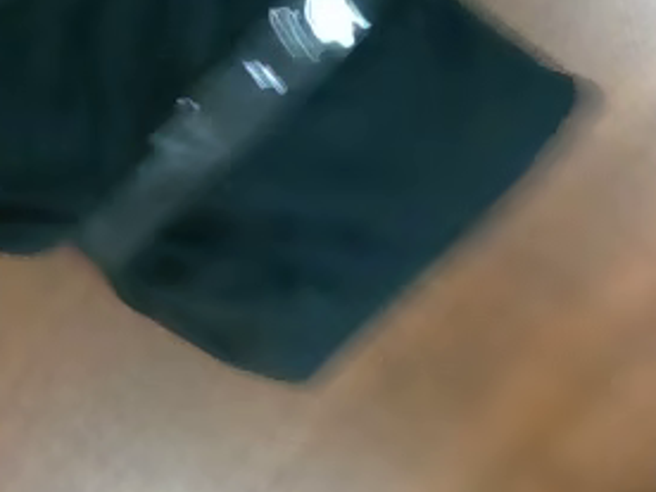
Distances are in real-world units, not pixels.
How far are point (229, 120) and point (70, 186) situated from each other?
0.048 meters

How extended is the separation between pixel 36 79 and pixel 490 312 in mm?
151

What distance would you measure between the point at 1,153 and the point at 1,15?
3.7 cm

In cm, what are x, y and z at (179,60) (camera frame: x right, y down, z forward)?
(-3.9, -4.8, 19.6)

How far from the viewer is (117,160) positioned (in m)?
0.208

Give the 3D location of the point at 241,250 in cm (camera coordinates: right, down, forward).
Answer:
(-2.5, 0.1, 22.6)

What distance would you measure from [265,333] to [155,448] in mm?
60

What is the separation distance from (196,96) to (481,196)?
0.087 metres

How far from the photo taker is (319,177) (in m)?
0.217

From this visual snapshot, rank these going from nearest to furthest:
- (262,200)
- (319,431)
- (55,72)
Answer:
(55,72) < (262,200) < (319,431)

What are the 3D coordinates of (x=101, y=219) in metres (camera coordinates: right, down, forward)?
(-0.065, -0.008, 0.218)

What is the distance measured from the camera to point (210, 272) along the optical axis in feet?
0.748

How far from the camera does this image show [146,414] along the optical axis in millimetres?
256

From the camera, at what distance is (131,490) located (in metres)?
0.271

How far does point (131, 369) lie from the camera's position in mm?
247

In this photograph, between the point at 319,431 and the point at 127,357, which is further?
the point at 319,431

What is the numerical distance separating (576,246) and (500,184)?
34mm

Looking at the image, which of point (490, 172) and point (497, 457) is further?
point (497, 457)

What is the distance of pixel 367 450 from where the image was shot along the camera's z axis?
0.890 feet

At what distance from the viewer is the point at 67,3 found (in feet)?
0.604

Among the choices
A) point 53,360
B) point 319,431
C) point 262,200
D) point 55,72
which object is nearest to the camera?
point 55,72

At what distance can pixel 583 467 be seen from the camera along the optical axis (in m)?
0.284

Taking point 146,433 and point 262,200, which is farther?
point 146,433
